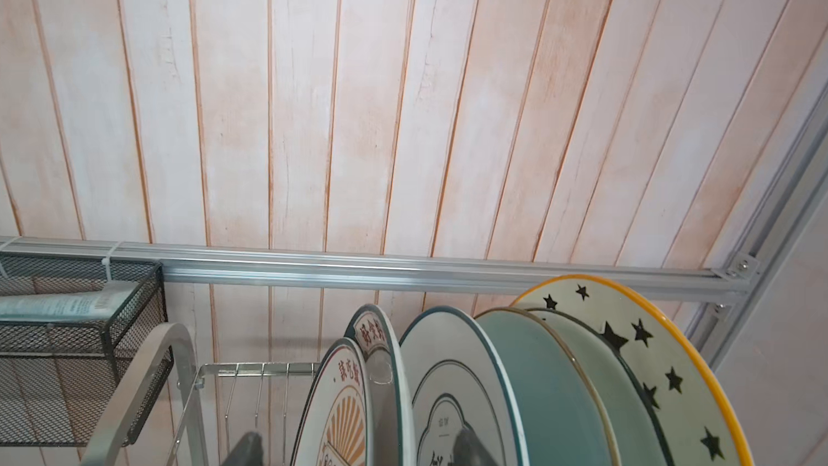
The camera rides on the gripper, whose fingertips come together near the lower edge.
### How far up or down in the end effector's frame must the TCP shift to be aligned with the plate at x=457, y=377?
down by 93 mm

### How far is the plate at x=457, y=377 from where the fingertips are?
about 162 mm

